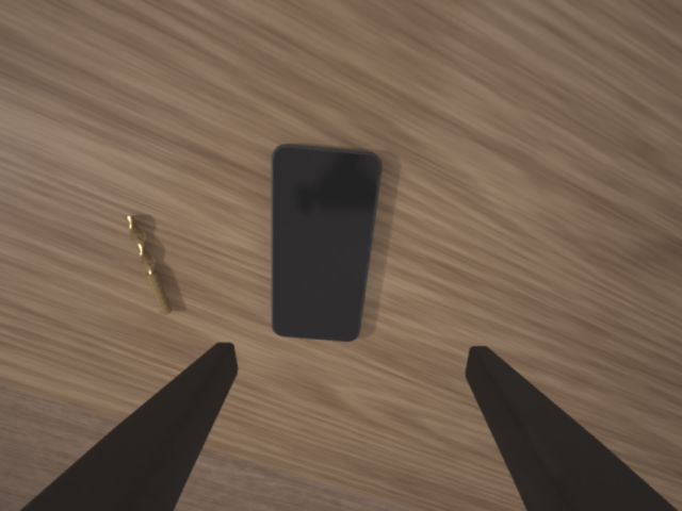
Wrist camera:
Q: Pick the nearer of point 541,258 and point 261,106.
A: point 261,106
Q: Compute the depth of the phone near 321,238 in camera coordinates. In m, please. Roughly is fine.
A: 0.21 m
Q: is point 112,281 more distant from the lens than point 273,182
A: yes
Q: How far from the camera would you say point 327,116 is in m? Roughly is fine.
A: 0.19 m
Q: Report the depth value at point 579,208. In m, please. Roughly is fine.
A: 0.21 m
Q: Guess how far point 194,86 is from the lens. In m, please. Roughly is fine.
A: 0.18 m
